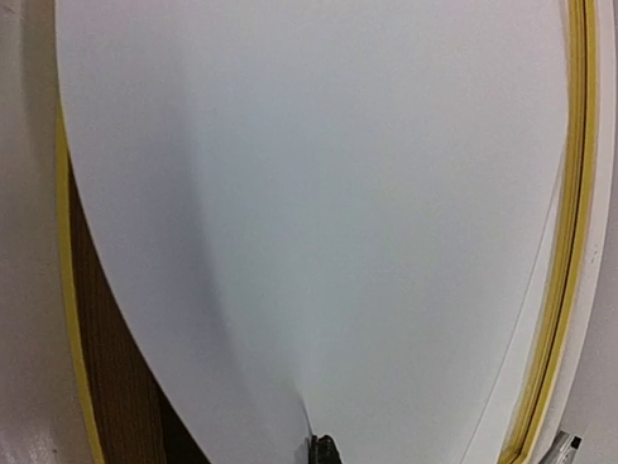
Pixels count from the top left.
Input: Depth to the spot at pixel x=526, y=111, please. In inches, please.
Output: About 8.6 inches.
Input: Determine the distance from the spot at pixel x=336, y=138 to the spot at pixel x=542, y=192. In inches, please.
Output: About 7.4 inches.
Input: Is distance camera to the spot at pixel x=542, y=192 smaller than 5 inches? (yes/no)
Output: No.
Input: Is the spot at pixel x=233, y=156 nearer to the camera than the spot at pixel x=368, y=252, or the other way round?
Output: The spot at pixel x=233, y=156.
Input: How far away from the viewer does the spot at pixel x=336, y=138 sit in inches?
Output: About 5.0 inches.
